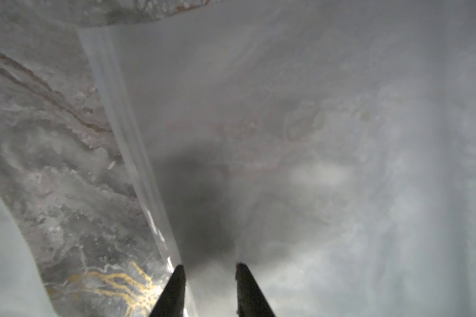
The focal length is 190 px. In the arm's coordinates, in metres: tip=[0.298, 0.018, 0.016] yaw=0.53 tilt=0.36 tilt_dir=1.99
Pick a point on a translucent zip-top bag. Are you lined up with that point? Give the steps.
Translucent zip-top bag: at (302, 120)
Going straight down, the gripper lands at: (214, 263)
Gap right in the picture ≈ 0.044 m
Gap up in the picture ≈ 0.073 m
Picture right, in the arm's axes = (cos(yaw), sin(yaw)) = (cos(0.53), sin(0.53)) = (0.863, 0.506)
Picture up, in the arm's axes = (-sin(yaw), cos(yaw)) = (-0.506, 0.863)
Move = gap right × picture right + gap up × picture up = 0.044 × (0.863, 0.506) + 0.073 × (-0.506, 0.863) = (0.001, 0.085) m
Goal = tip + move = (0.298, 0.018) + (0.001, 0.085) = (0.299, 0.103) m
Distance to move = √(0.001² + 0.085²) = 0.085 m
Lined up (within 0.02 m)? 0.085 ≥ 0.02, so no
